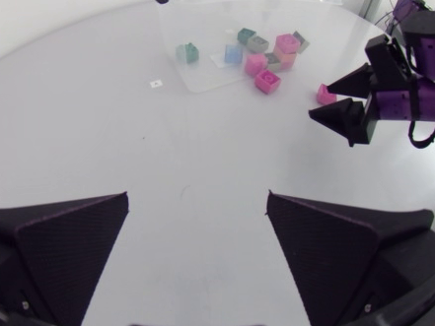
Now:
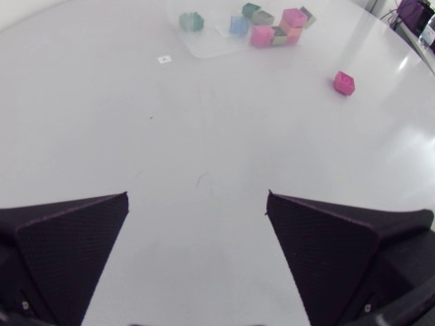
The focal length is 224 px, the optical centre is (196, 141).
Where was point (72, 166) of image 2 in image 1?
[77, 180]
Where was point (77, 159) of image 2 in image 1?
[81, 174]
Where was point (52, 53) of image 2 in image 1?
[57, 78]
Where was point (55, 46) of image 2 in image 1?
[60, 72]
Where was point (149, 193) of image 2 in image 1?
[141, 202]
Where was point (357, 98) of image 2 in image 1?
hidden
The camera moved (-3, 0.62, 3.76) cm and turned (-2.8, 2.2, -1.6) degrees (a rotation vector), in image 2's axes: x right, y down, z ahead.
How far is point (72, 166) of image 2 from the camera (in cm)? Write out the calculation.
Match in image 1: (77, 180)
Lens distortion: too large to triangulate
Depth ≈ 22.0 cm
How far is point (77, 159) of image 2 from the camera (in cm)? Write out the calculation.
Match in image 1: (81, 174)
Lens distortion: too large to triangulate
Depth ≈ 22.5 cm
